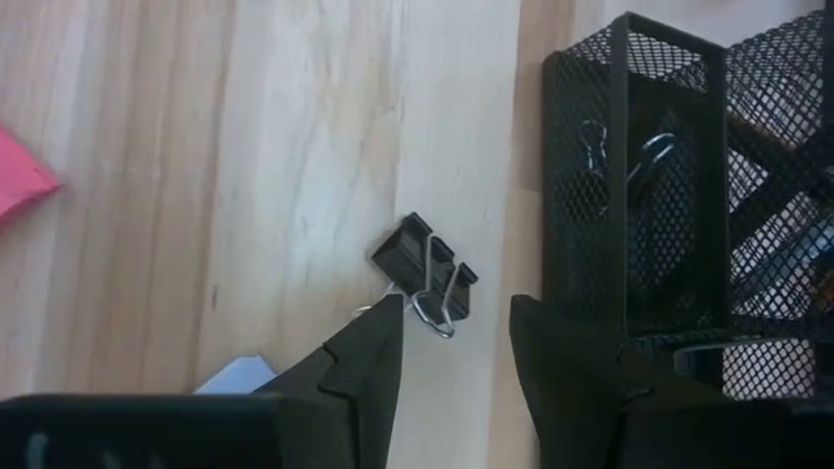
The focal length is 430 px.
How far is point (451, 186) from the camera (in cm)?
14.9
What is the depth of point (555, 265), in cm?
15.5
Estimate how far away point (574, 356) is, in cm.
7.3
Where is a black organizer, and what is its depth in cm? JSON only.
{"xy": [691, 228], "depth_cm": 16.0}
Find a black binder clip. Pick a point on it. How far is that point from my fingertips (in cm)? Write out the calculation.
Where the fingertips would meet: at (459, 308), depth ≈ 10.9 cm
Black binder clip: at (415, 258), depth ≈ 13.0 cm
Forward = object depth - fingertip depth = 13.0 - 10.9 = 2.1 cm
Right of the fingertips ≈ -1.1 cm
Down from the fingertips ≈ -1.2 cm
Distance = sqrt(forward^2 + right^2 + down^2) = sqrt(2.1^2 + (-1.1)^2 + (-1.2)^2) = 2.7 cm
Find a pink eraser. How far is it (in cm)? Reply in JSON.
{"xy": [28, 180], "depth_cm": 9.7}
